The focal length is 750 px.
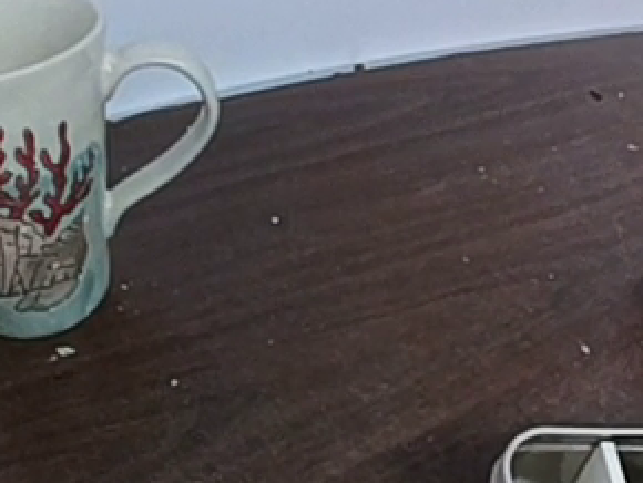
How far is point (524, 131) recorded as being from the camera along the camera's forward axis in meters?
0.513

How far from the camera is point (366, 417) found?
12.33 inches

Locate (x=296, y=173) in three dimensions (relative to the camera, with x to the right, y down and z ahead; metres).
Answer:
(-0.015, -0.040, 0.447)

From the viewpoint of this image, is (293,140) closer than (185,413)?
No

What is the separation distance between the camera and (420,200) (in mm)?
437

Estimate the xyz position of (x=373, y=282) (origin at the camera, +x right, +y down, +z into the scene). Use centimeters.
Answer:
(2.7, 2.1, 38.0)

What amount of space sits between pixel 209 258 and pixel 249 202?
5.2 centimetres

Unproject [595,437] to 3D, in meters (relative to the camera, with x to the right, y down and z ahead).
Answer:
(0.098, 0.070, 0.248)

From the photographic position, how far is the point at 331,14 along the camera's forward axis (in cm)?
55.8

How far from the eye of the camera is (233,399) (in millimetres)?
316

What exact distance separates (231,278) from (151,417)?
9.3 cm

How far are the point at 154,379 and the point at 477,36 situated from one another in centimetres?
47.0

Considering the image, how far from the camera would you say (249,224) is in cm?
40.7

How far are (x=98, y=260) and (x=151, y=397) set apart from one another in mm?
70

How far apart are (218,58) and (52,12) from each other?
0.770 ft

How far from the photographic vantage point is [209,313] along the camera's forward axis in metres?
0.353

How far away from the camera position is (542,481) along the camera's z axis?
262 mm

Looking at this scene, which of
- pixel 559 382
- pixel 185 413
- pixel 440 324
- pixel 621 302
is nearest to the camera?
pixel 185 413

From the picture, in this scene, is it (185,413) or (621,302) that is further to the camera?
(621,302)

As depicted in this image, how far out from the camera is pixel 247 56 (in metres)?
0.542

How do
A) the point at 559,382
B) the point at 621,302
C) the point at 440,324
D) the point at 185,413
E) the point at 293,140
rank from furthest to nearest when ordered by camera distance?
1. the point at 293,140
2. the point at 621,302
3. the point at 440,324
4. the point at 559,382
5. the point at 185,413

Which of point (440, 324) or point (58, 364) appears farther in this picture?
point (440, 324)

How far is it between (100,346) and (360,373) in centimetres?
12.0
